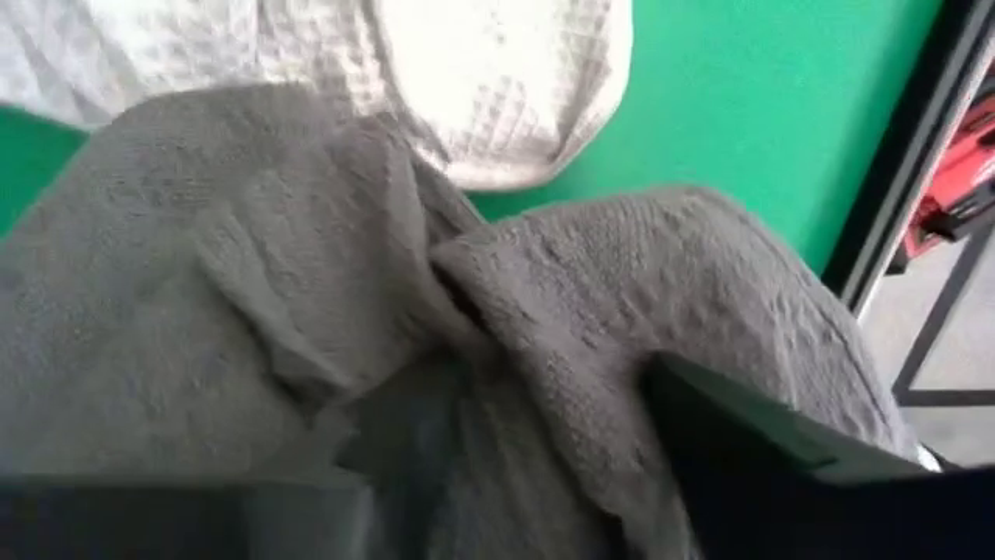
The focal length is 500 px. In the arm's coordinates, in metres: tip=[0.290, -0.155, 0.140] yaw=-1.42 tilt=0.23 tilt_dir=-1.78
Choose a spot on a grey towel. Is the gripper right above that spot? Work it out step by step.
Grey towel: pixel (251, 265)
Going straight down, the gripper lands at: (551, 368)
Error right in the image ≈ -0.058 m
Error up in the image ≈ 0.026 m
Image right, in the arm's axes = (cos(yaw), sin(yaw)) = (cos(-1.42), sin(-1.42)) = (0.150, -0.989)
Image up, in the arm's axes = (-sin(yaw), cos(yaw)) = (0.989, 0.150)
Move = error right × image right + error up × image up = -0.058 × (0.150, -0.989) + 0.026 × (0.989, 0.150) = (0.017, 0.061) m
New position = tip + move = (0.290, -0.155) + (0.017, 0.061) = (0.307, -0.094) m
Length of the move = √(0.017² + 0.061²) = 0.063 m
Lined up (within 0.02 m)? 0.063 ≥ 0.02, so no
